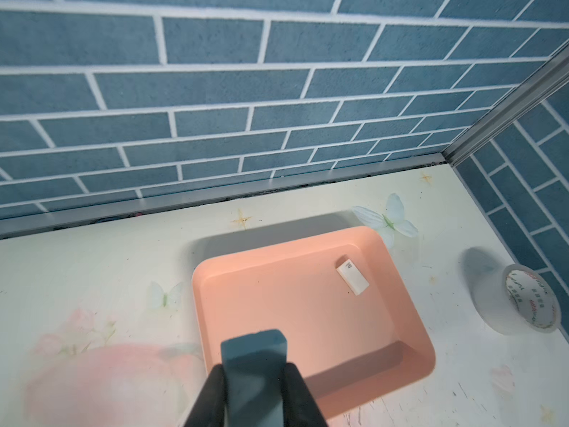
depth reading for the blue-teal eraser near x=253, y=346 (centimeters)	8.1
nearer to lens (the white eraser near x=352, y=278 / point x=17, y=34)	point x=17, y=34
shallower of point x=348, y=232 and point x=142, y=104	point x=142, y=104
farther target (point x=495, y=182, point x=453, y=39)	point x=495, y=182
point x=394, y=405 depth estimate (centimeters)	30.6
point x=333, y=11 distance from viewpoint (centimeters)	23.8
